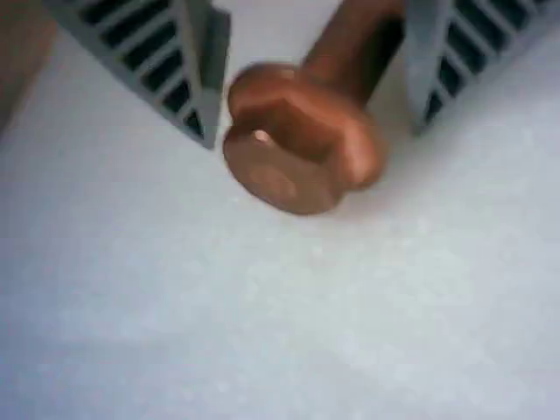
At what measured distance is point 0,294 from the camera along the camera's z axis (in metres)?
0.122

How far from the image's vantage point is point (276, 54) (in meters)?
0.117

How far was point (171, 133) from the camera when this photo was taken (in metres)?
0.117

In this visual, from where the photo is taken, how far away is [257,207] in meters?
0.139
